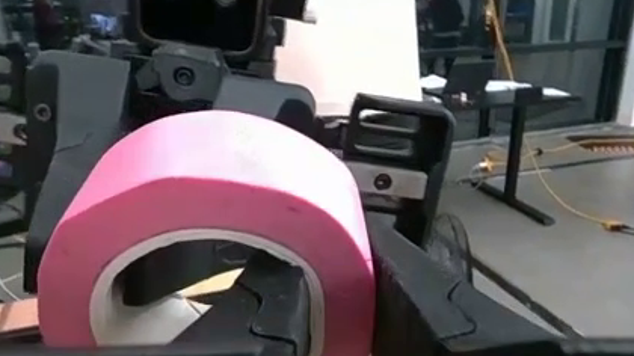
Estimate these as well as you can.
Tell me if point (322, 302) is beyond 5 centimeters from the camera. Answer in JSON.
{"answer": true}
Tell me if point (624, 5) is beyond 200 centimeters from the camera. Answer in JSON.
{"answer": true}
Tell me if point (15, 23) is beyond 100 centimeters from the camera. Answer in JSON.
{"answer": true}
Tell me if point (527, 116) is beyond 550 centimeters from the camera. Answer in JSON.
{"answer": false}
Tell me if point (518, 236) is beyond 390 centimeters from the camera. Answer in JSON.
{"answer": false}
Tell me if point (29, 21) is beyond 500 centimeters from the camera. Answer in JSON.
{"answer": false}
